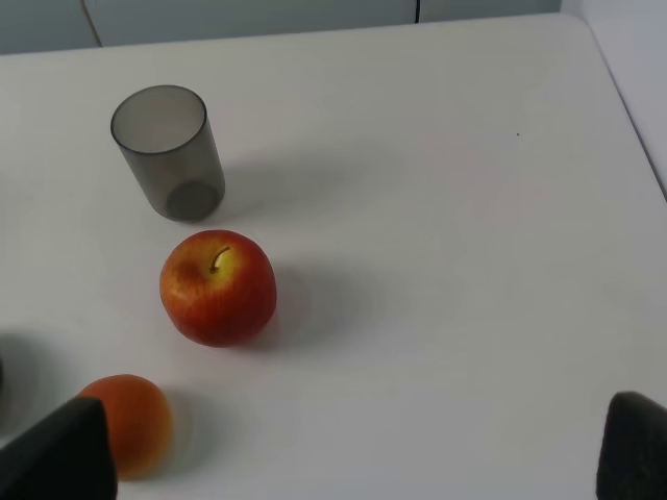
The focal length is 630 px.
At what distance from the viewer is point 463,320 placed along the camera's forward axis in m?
0.466

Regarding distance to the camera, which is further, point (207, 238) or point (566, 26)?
point (566, 26)

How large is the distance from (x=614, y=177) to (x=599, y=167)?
0.015 metres

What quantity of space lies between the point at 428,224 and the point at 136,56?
1.123ft

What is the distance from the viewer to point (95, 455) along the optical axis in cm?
11.2

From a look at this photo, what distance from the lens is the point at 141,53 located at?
2.062 ft

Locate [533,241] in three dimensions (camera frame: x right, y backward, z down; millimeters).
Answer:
(160, -499, -10)

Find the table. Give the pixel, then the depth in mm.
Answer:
(469, 208), 517 mm

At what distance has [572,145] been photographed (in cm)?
54.7

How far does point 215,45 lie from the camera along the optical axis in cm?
63.2

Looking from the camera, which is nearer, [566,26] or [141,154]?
[141,154]

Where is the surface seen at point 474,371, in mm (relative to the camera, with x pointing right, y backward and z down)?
(101, -445, 83)

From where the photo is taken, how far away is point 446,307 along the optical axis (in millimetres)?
471

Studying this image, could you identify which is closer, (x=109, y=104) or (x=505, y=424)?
(x=505, y=424)

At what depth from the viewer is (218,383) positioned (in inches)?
17.63

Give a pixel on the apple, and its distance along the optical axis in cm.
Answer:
(217, 289), 40.9 cm

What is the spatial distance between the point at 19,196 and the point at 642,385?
51.1 centimetres

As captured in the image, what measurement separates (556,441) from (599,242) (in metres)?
0.166

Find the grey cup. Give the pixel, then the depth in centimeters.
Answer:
(168, 151), 43.8 centimeters

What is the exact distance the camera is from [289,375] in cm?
44.9

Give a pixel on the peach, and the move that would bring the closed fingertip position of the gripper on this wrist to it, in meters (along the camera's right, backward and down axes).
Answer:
(130, 422), offset (-0.128, -0.269, 0.073)
